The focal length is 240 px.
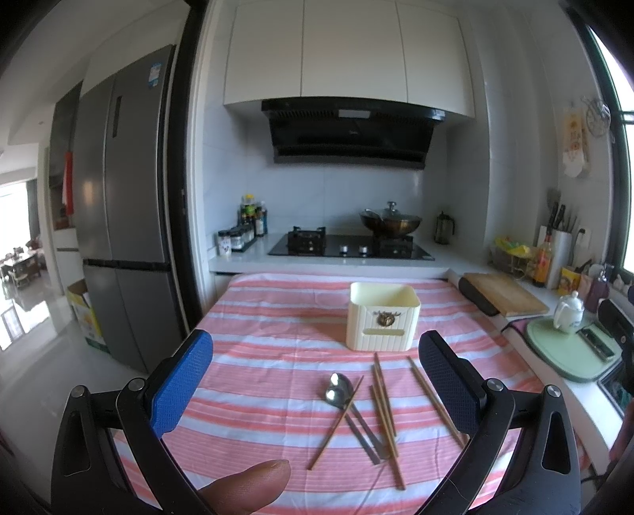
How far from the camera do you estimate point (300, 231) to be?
1.28 m

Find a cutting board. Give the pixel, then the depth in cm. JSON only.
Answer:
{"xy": [505, 293], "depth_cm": 62.0}

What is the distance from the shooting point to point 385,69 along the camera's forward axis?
0.86 meters

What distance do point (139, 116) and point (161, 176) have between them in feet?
1.15

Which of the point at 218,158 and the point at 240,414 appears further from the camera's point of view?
the point at 218,158

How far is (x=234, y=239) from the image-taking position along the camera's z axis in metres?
1.08

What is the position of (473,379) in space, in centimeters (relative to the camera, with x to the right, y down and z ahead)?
(5.9, 4.4, 7.0)

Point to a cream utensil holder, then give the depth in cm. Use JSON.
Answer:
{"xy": [382, 321], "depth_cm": 50.9}

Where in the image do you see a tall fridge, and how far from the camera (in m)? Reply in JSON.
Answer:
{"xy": [119, 206], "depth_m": 0.879}

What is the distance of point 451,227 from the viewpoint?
1.28m

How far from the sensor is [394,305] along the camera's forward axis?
2.011 feet

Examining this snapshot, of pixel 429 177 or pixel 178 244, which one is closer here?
pixel 178 244

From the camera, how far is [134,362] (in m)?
1.20

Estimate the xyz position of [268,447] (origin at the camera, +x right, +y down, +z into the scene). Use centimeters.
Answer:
(-7.3, 28.9, 29.7)

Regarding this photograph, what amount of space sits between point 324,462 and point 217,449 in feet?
0.55

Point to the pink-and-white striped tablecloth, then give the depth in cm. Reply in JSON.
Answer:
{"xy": [277, 337], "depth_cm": 59.3}

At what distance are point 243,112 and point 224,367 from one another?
4.086 feet

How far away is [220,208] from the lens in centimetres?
108.5

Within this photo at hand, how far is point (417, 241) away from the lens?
4.525 feet

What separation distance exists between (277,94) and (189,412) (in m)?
1.21

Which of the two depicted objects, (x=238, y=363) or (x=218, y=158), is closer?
(x=238, y=363)
